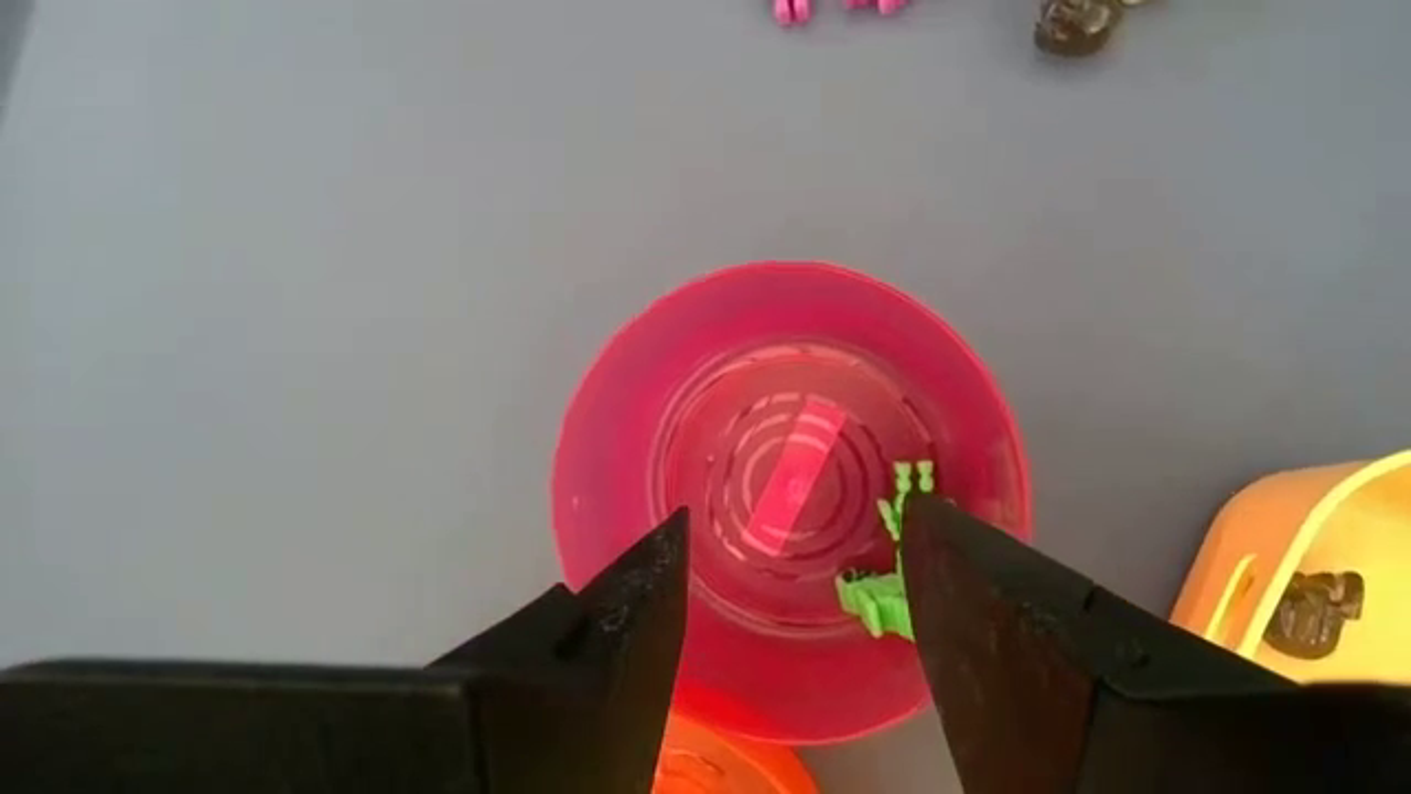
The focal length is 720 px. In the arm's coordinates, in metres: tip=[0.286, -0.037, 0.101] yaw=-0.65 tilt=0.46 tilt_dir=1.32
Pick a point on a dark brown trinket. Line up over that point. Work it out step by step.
Dark brown trinket: at (1317, 614)
Going straight down, the gripper lands at: (814, 492)
Gap right in the image: about 0.125 m
Gap up in the image: about -0.028 m
Image right, in the arm's axes = (cos(yaw), sin(yaw)) = (cos(-0.65), sin(-0.65)) = (0.796, -0.605)
Image up, in the arm's axes = (-sin(yaw), cos(yaw)) = (0.605, 0.796)
Move = gap right * image right + gap up * image up = 0.125 * (0.796, -0.605) + (-0.028) * (0.605, 0.796) = (0.083, -0.098) m
Target = tip + move = (0.286, -0.037) + (0.083, -0.098) = (0.369, -0.135) m
Length of the move = sqrt(0.083^2 + (-0.098)^2) = 0.128 m
Already lined up (within 0.02 m)? 0.128 >= 0.02, so no
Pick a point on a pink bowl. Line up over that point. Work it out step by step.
Pink bowl: at (785, 497)
Going straight down, the gripper lands at: (814, 492)
Gap right in the image: about -0.008 m
Gap up in the image: about -0.001 m
Image right, in the arm's axes = (cos(yaw), sin(yaw)) = (cos(-0.65), sin(-0.65)) = (0.796, -0.605)
Image up, in the arm's axes = (-sin(yaw), cos(yaw)) = (0.605, 0.796)
Move = gap right * image right + gap up * image up = -0.008 * (0.796, -0.605) + (-0.001) * (0.605, 0.796) = (-0.007, 0.004) m
Target = tip + move = (0.286, -0.037) + (-0.007, 0.004) = (0.279, -0.033) m
Length of the move = sqrt((-0.007)^2 + 0.004^2) = 0.008 m
Already lined up (within 0.02 m)? 0.008 < 0.02, so yes
